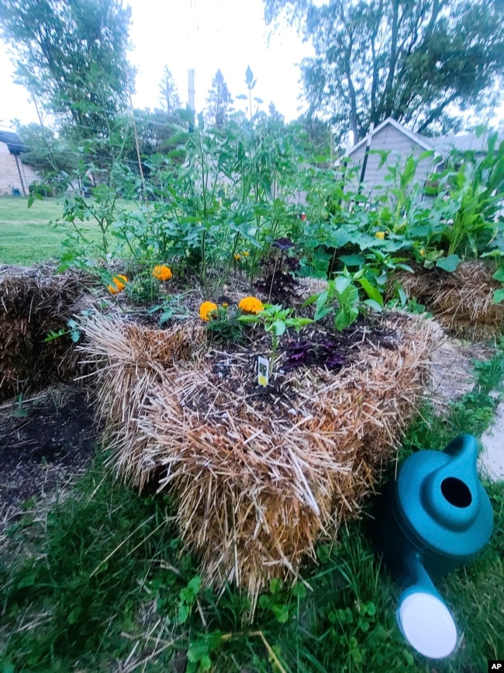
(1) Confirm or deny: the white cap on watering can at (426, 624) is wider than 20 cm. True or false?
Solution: false
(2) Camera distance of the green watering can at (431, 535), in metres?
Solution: 0.690 m
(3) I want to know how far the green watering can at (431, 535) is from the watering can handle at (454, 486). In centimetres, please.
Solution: 13.1 cm
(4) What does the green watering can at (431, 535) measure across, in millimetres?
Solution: 240 mm
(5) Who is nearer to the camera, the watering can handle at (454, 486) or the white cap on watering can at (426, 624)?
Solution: the white cap on watering can
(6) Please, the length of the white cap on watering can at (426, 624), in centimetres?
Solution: 13.5 cm
